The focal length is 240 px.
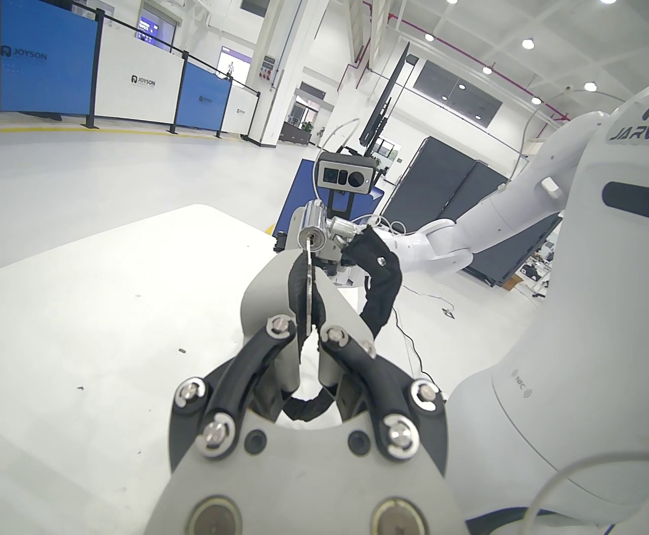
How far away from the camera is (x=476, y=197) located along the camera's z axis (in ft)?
11.429

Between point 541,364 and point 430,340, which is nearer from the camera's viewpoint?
point 541,364

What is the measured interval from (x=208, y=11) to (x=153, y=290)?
7163mm

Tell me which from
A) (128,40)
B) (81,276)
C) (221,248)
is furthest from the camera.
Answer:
(128,40)

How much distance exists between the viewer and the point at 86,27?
203.9 centimetres

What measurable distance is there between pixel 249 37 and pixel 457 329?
22.297 feet

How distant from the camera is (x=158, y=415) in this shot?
0.275 meters

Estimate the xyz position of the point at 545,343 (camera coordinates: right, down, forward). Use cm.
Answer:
(27.9, 8.6, 27.0)

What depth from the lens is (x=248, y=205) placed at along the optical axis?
2654 millimetres

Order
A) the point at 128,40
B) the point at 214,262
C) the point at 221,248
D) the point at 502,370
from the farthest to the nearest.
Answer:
1. the point at 128,40
2. the point at 221,248
3. the point at 214,262
4. the point at 502,370

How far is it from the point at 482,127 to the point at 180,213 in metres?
7.141

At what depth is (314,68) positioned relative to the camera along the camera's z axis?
19.563ft

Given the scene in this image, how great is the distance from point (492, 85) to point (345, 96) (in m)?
3.285

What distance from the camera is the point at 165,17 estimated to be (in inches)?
159.78

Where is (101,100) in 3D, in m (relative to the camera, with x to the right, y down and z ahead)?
(-2.442, -2.001, 2.603)

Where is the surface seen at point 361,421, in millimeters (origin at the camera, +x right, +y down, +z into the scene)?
(14, 40, 64)

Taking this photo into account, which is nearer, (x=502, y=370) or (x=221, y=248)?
(x=502, y=370)

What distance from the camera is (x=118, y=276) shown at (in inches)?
16.40

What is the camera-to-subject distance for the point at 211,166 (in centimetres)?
323.0

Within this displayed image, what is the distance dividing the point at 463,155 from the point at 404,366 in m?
3.327

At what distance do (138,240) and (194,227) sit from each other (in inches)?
6.38

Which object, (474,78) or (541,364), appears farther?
(474,78)

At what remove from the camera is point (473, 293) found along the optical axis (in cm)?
345.1
